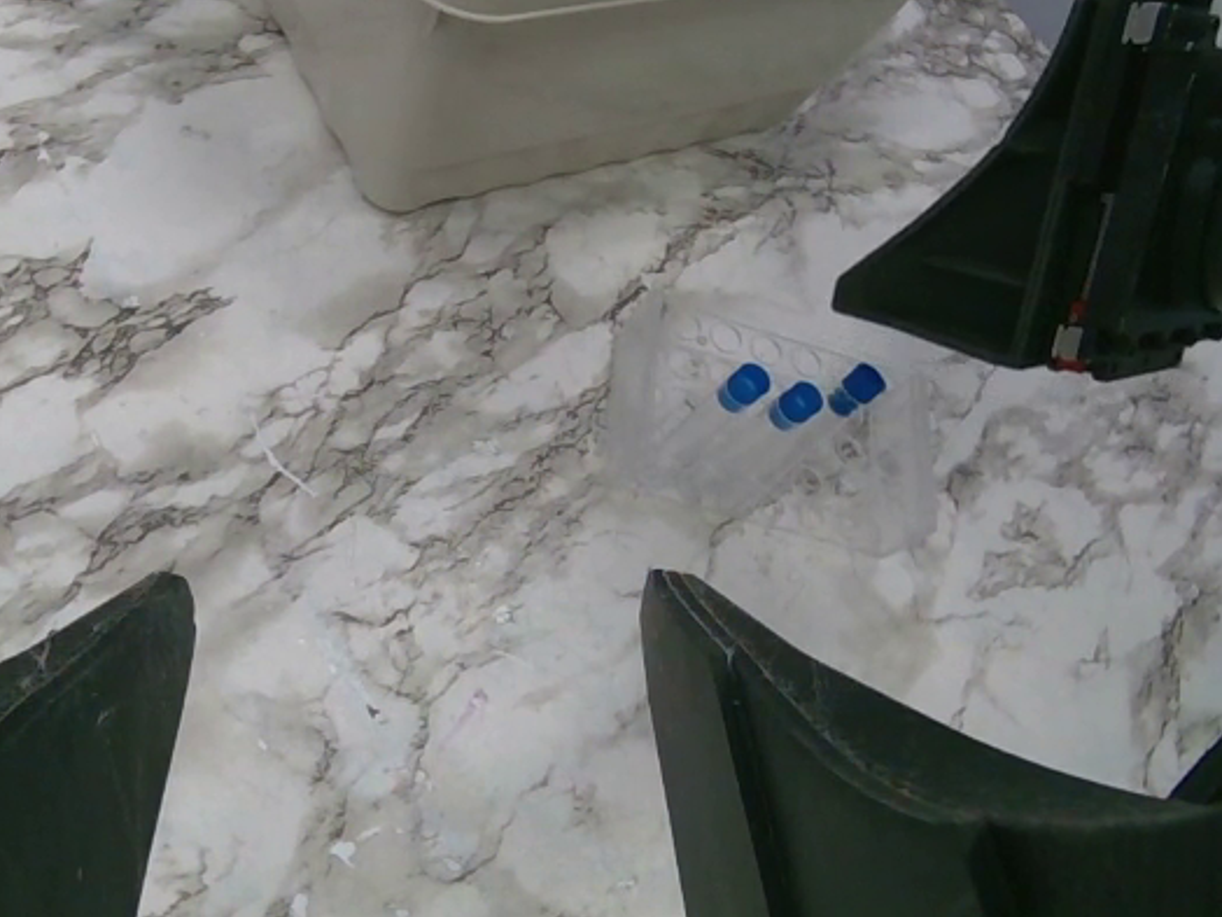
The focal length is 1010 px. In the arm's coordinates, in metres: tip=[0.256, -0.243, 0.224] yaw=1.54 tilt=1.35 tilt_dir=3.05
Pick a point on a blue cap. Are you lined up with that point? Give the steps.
Blue cap: pixel (747, 386)
Where the gripper would land if lowered straight down: (267, 805)
Gap right in the image ≈ 0.141 m
Gap up in the image ≈ 0.129 m
Image right, in the arm's axes = (cos(yaw), sin(yaw)) = (cos(1.54), sin(1.54)) = (0.031, 1.000)
Image up, in the arm's axes = (-sin(yaw), cos(yaw)) = (-1.000, 0.031)
Move = gap right × image right + gap up × image up = 0.141 × (0.031, 1.000) + 0.129 × (-1.000, 0.031) = (-0.125, 0.145) m
Target = tip + move = (0.256, -0.243) + (-0.125, 0.145) = (0.131, -0.098) m
Distance to move = √((-0.125)² + 0.145²) = 0.191 m
Lined up (within 0.02 m)? 0.191 ≥ 0.02, so no
